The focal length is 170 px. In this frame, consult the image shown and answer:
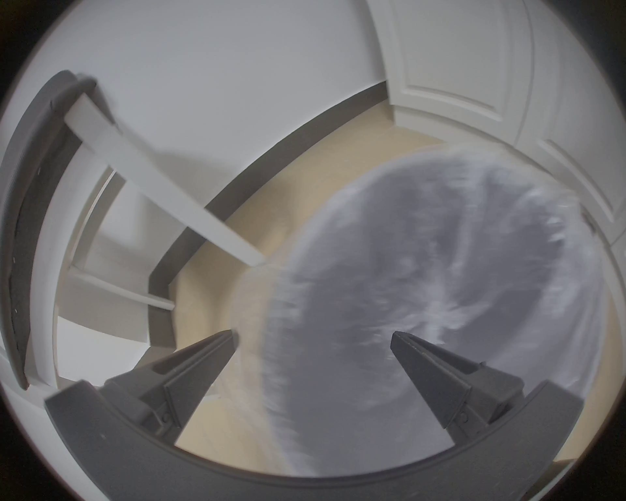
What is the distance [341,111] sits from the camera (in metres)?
0.559

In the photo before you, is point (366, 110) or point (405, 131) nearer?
point (405, 131)

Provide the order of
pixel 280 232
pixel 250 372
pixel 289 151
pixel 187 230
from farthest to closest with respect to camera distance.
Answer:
pixel 289 151
pixel 187 230
pixel 280 232
pixel 250 372

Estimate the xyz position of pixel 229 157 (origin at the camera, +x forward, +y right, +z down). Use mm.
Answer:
(458, -265, -295)

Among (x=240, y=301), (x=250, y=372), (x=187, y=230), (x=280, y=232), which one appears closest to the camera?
(x=250, y=372)

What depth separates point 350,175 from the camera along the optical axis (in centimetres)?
45.2

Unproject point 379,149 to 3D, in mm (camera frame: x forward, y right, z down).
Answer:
(462, 209, -318)

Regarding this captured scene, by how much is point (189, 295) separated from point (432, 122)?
0.961 metres

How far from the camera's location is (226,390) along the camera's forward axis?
0.971ft

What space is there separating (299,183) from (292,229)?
0.178m

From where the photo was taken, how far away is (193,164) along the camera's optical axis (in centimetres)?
40.3

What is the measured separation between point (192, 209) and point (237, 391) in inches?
15.27

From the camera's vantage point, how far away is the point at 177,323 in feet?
1.461

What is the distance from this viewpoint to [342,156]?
507 mm

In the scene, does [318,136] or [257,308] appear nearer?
[257,308]

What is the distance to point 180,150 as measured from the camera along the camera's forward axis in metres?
0.356

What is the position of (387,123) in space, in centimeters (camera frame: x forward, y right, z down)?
(51.6, 28.4, -48.6)

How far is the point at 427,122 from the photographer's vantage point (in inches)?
14.94

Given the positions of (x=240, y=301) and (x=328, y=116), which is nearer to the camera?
(x=240, y=301)

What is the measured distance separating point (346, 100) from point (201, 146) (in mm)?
576

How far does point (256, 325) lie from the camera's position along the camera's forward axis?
0.348 meters

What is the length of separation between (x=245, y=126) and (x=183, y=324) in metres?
0.659

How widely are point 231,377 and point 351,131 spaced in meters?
0.865
